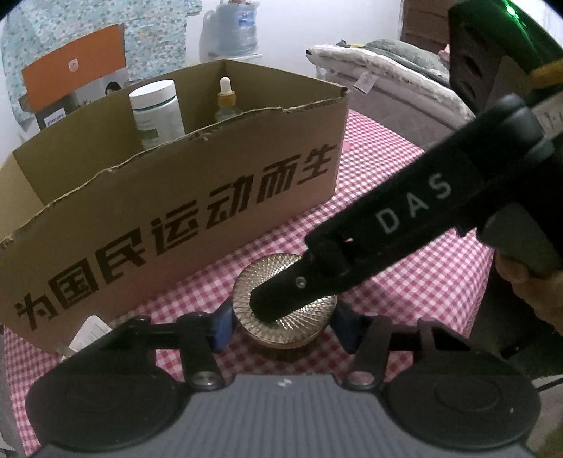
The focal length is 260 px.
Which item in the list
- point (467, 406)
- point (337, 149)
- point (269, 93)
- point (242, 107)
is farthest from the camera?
point (242, 107)

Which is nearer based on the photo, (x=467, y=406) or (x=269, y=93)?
(x=467, y=406)

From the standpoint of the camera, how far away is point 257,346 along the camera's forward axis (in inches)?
6.34

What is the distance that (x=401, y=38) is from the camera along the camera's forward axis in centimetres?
213.1

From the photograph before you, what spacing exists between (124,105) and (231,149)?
219 mm

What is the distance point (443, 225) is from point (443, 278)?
162 mm

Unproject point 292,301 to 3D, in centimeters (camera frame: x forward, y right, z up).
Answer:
(11.2, 0.3, -2.6)

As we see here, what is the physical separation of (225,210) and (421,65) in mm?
809

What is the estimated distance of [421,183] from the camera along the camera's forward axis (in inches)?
2.26

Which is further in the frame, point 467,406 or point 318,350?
point 318,350

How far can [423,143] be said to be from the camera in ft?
1.822

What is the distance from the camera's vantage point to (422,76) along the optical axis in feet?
1.533

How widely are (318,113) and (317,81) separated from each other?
5.0 centimetres

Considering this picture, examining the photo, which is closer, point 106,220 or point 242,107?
point 106,220

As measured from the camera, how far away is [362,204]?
0.068 meters

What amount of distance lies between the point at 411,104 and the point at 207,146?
592 millimetres

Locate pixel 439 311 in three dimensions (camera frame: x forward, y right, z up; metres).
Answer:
(0.170, 0.118, -0.053)

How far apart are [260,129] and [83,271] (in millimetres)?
138

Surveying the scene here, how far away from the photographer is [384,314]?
17.4cm

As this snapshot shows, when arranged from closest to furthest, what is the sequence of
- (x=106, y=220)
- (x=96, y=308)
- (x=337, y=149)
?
(x=106, y=220)
(x=96, y=308)
(x=337, y=149)

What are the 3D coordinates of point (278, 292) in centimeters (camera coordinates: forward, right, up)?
(11.4, -0.3, -2.2)

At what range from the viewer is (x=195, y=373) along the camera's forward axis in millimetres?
64

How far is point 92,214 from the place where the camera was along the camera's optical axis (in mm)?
109
